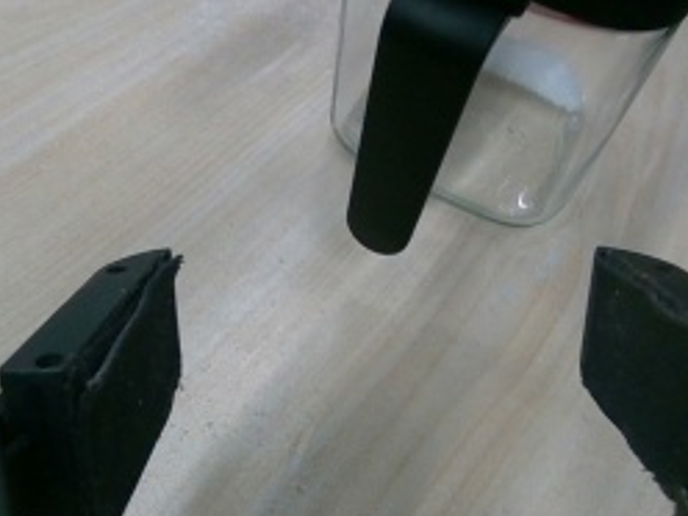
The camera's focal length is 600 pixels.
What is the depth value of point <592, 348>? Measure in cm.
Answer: About 10 cm.
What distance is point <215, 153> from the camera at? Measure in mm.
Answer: About 175 mm.
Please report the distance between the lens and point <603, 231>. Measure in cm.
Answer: About 17 cm.
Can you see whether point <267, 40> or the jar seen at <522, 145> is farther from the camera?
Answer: Point <267, 40>.
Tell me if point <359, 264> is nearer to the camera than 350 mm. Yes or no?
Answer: Yes.
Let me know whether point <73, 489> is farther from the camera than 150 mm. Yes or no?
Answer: No.
